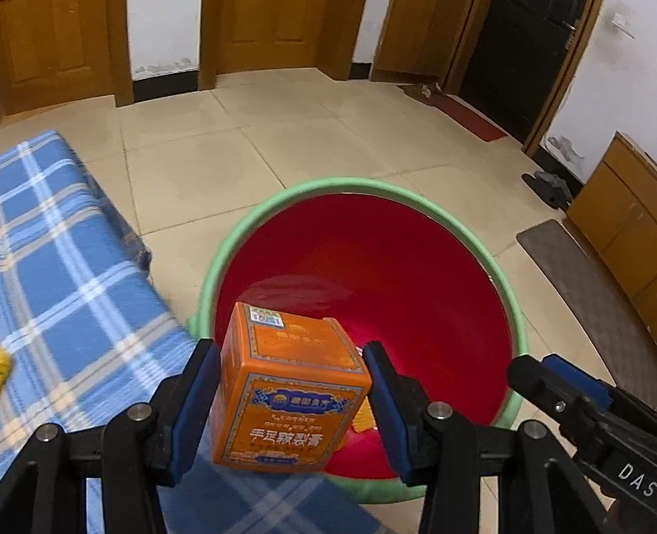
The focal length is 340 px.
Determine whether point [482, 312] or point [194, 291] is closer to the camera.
point [482, 312]
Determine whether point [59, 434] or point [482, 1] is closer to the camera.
point [59, 434]
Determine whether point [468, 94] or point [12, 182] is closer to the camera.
point [12, 182]
